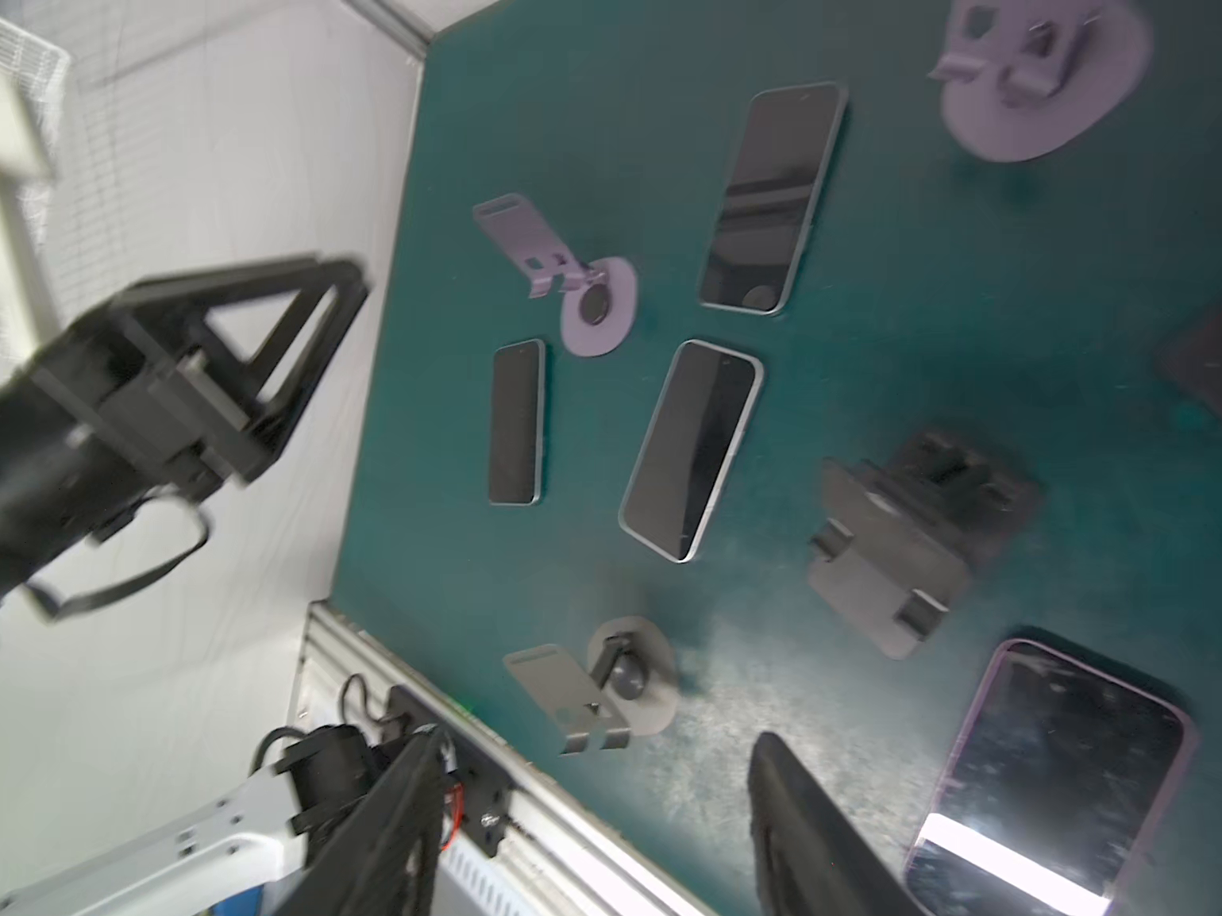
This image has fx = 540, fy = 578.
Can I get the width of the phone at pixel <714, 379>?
Approx. 7.1 centimeters

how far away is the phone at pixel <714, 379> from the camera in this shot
Approx. 39.7 centimeters

